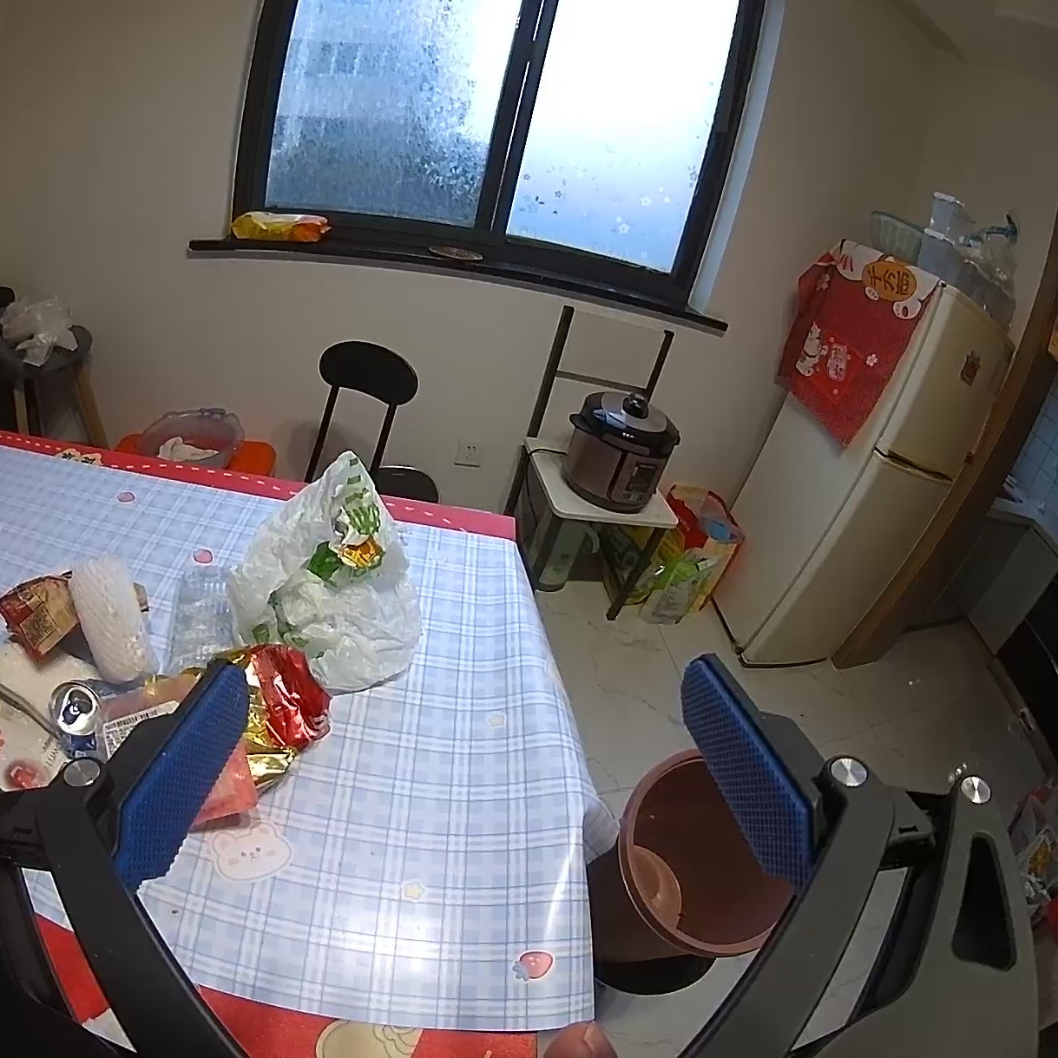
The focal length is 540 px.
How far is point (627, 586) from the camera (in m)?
1.625
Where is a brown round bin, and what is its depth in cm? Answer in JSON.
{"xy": [682, 883], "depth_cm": 59.3}
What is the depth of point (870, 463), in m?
1.132
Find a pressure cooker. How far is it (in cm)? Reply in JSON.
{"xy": [625, 441], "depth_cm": 127.6}
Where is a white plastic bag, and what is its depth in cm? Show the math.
Location: (321, 581)
Endpoints: (279, 510), (372, 685)
Span in the image = √((372 - 279)² + (685 - 510)²) = 198 px
Real span ≈ 19.3 cm
Distance from the camera = focal length · real span / span in the image = 540 · 19.3 / 198 = 52.6 cm
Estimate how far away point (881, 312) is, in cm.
106.2
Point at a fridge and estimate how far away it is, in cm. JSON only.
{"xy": [832, 519], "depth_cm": 126.7}
